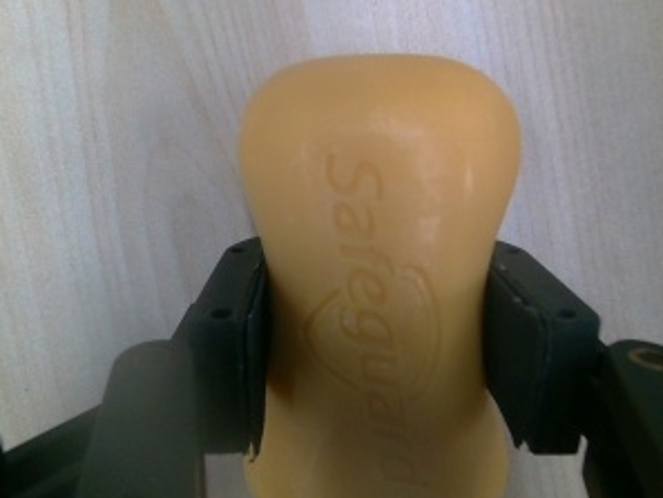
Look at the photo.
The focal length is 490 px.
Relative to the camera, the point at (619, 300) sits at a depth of 10.8 cm.
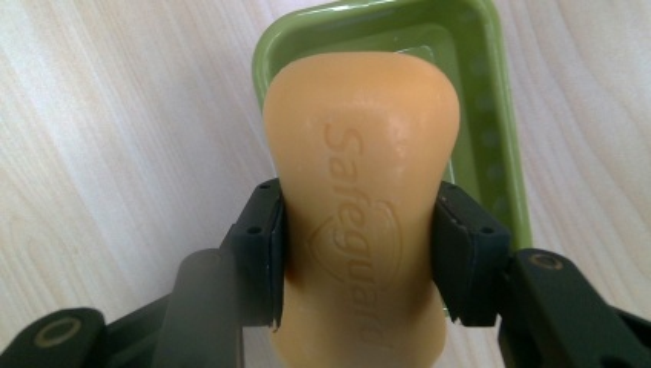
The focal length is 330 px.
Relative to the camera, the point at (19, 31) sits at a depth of 15.5 cm.
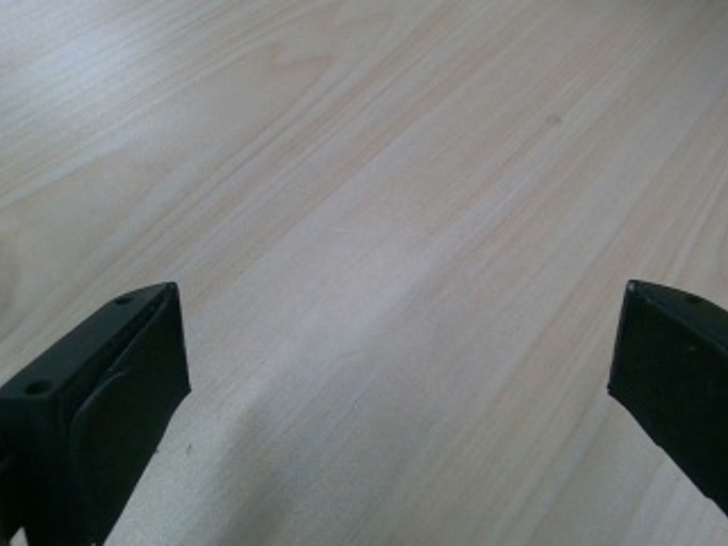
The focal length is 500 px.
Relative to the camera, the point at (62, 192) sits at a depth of 16.4 cm.
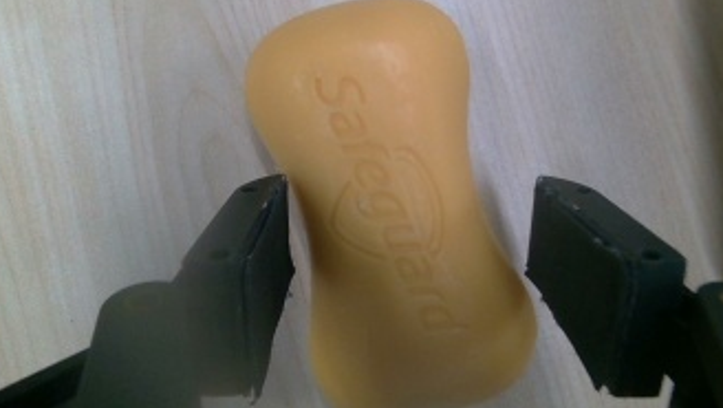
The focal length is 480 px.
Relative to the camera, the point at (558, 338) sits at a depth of 12.5 cm.
